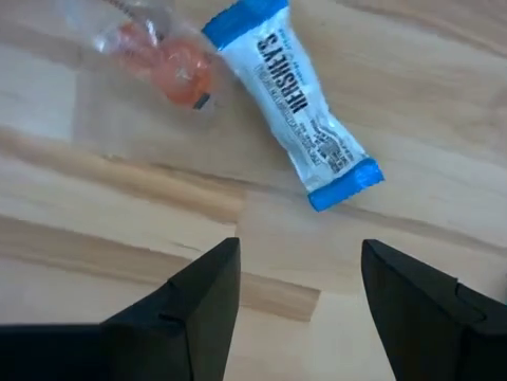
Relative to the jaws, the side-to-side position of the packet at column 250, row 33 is 1.8 centimetres left.
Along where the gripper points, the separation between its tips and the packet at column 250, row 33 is 4.4 centimetres.
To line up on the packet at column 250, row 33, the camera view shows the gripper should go up.
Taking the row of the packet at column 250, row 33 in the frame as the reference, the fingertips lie below it.
